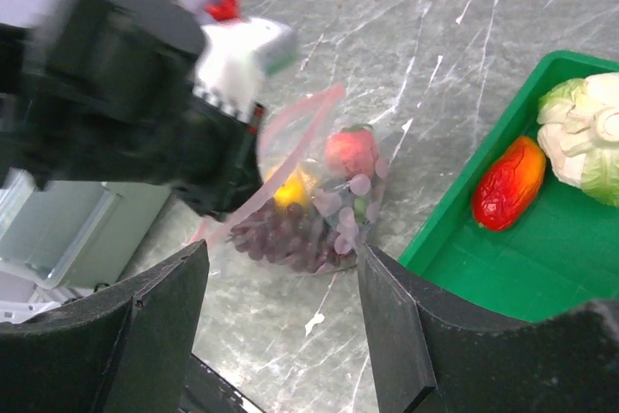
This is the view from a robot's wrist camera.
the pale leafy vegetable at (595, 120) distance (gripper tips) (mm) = 360
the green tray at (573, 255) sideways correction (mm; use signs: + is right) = 293
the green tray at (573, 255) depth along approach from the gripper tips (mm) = 127
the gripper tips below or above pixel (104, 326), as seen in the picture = above
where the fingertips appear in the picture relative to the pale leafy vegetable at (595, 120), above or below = below
